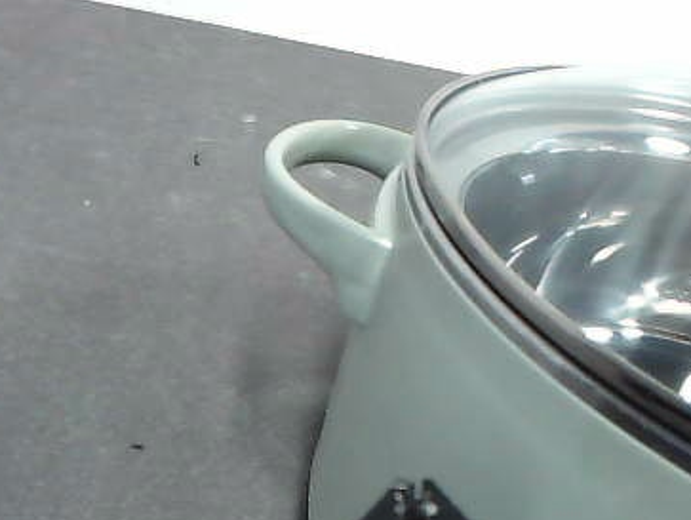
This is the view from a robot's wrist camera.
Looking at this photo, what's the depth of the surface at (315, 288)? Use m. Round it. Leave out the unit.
0.41
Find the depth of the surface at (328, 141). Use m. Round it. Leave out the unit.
0.25
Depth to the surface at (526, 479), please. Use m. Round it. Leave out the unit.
0.16
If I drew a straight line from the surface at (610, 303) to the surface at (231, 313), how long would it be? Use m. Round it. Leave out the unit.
0.16
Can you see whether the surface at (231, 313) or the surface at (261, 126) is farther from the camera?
surface at (261, 126)
